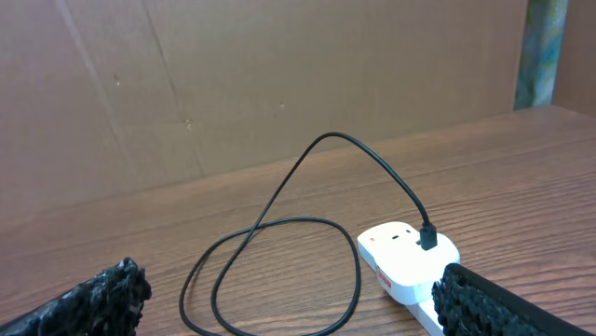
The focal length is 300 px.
What distance separates the point at 115,71 from the camera?
a) 167.7 cm
b) 96.6 cm
c) 55.6 cm
d) 291.2 cm
Answer: c
Estimate how far from the lens the point at 312,175 is.
a) 107.0 cm
b) 28.9 cm
c) 55.6 cm
Answer: c
how far between the point at 534,84 and the point at 115,71
a) 82.7 cm
b) 40.2 cm
c) 170.1 cm
Answer: a
Say how far the point at 428,23 is from the point at 538,68.
a) 48.8 cm
b) 25.6 cm
Answer: b
Does the point at 538,68 appear closer to the camera than the point at 311,206 in this picture?
a) Yes
b) No
Answer: b
